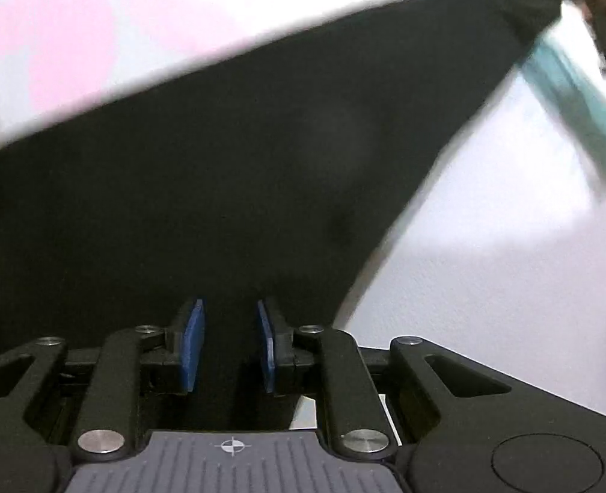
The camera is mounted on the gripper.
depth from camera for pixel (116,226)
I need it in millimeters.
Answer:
212 millimeters
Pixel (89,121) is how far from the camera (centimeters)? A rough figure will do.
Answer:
23 centimeters
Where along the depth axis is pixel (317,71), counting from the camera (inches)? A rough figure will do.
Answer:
12 inches
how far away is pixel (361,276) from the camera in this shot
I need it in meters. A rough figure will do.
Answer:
0.23 meters
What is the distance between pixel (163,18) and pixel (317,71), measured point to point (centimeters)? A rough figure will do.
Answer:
13 centimeters
